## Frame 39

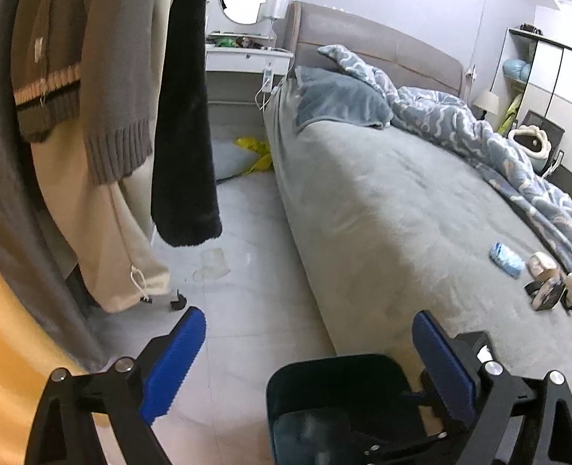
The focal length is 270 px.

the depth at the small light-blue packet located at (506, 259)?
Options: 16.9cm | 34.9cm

34.9cm

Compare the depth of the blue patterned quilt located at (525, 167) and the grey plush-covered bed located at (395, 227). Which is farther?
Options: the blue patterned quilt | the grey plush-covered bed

the blue patterned quilt

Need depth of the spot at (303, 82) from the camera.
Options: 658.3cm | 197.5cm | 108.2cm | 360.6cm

108.2cm

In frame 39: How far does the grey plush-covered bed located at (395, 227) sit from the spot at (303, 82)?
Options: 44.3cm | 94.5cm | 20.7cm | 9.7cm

94.5cm

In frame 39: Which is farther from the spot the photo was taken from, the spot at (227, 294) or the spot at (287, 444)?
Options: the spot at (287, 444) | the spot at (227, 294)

the spot at (227, 294)

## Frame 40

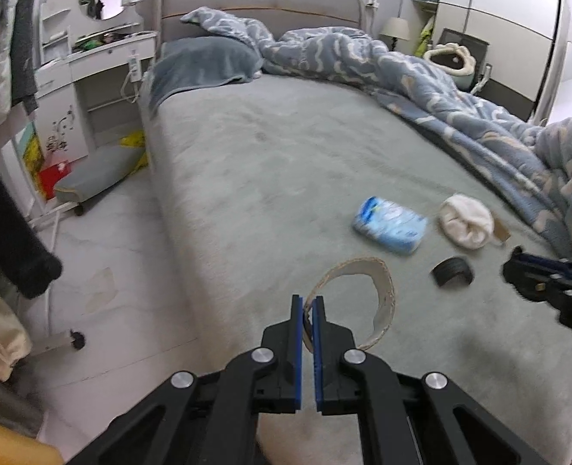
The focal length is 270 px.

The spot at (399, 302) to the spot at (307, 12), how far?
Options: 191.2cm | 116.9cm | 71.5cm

191.2cm

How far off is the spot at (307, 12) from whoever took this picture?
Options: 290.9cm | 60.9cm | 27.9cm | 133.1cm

133.1cm

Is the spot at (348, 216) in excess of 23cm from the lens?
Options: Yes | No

Yes

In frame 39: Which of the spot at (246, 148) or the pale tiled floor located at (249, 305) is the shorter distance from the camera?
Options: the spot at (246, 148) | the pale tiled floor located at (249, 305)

the pale tiled floor located at (249, 305)

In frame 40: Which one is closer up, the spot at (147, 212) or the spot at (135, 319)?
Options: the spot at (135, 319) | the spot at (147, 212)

the spot at (135, 319)

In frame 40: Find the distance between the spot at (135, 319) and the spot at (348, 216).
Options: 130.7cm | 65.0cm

65.0cm

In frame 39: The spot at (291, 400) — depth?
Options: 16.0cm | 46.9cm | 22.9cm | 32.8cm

46.9cm

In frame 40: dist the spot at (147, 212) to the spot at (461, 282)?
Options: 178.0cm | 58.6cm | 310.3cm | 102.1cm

102.1cm

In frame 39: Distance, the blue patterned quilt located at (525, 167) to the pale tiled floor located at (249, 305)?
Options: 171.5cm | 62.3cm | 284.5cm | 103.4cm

103.4cm

